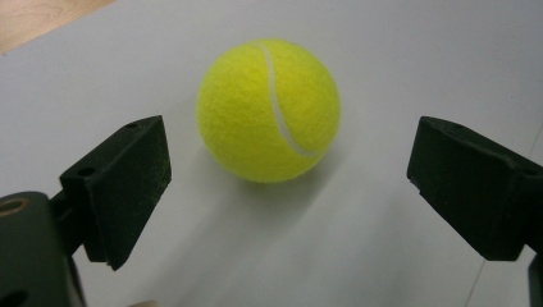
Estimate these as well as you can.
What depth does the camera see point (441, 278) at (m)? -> Roughly 0.133m
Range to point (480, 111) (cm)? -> Roughly 18.8cm
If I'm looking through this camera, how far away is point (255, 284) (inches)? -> Roughly 4.9in
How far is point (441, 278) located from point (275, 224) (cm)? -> Roughly 8.3cm
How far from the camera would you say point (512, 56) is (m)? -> Roughly 0.219m
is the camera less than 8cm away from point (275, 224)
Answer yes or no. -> No
